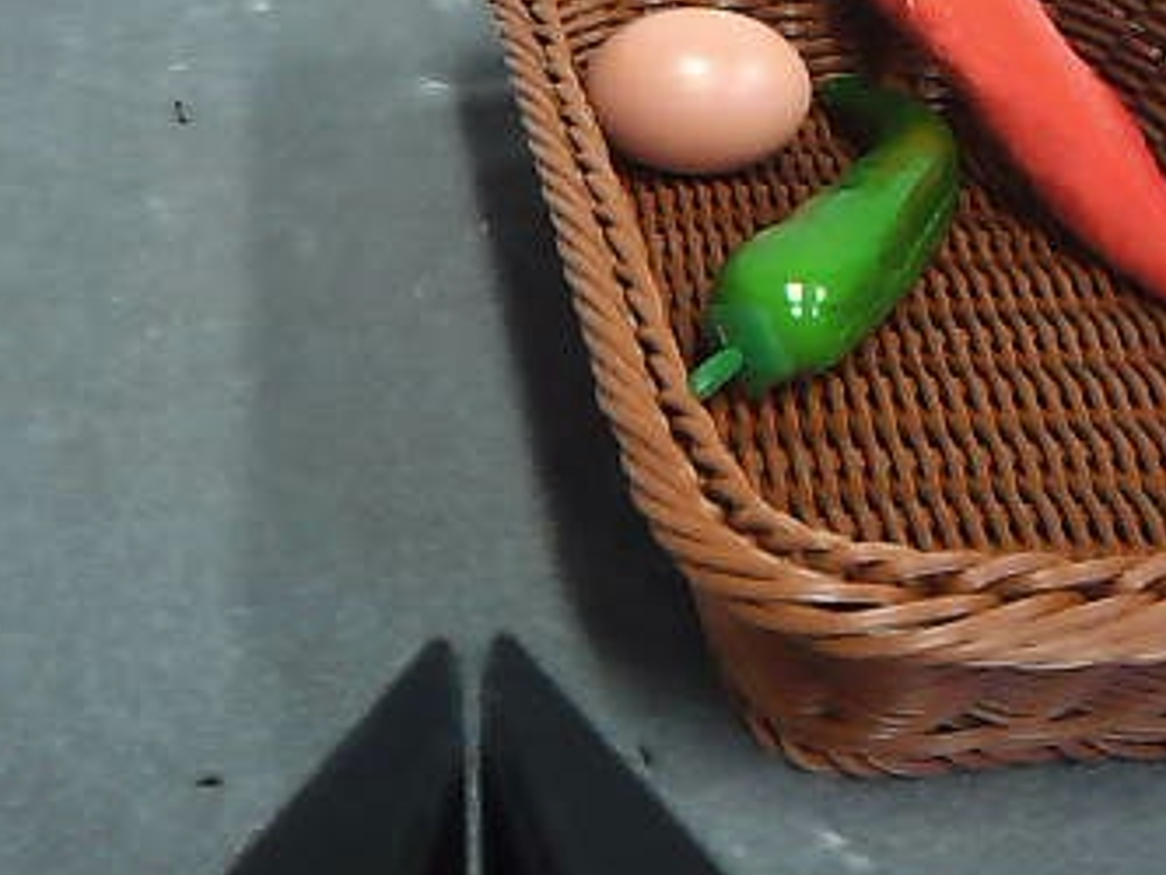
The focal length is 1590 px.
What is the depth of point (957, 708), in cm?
24.6
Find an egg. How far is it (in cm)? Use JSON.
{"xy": [702, 89], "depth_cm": 40.5}
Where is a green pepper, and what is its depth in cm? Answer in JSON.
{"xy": [810, 281], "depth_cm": 32.8}
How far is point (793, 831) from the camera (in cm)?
26.1
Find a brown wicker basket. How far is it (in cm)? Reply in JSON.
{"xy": [1073, 516], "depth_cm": 31.5}
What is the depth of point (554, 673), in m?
0.287
